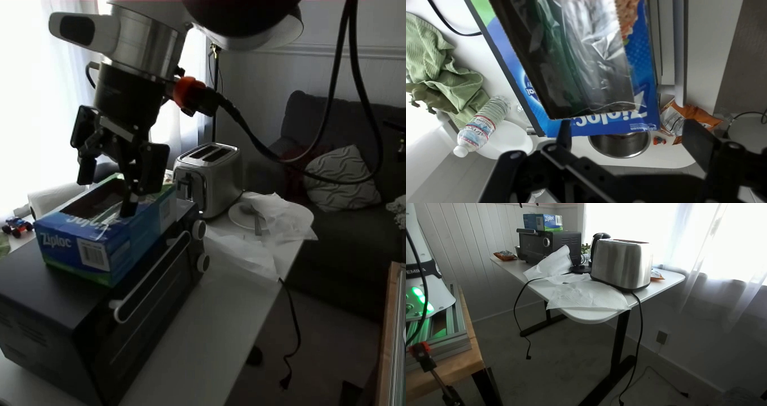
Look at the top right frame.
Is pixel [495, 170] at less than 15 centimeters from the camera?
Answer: Yes
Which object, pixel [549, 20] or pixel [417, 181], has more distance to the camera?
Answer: Of pixel [549, 20] and pixel [417, 181], the camera is farther from pixel [417, 181].
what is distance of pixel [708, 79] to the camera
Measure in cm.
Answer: The camera sees pixel [708, 79] at a depth of 46.1 centimeters.
